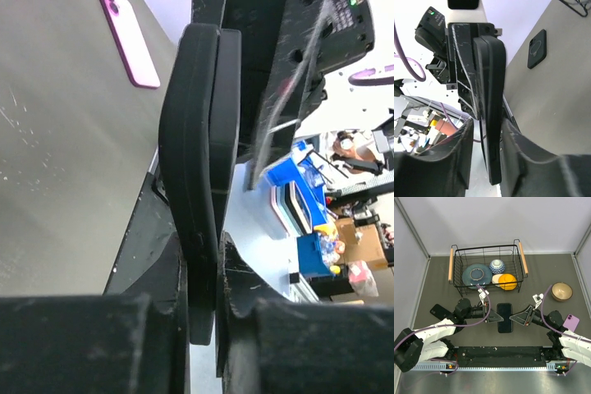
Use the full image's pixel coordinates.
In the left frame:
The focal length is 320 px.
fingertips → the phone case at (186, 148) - 8 centimeters
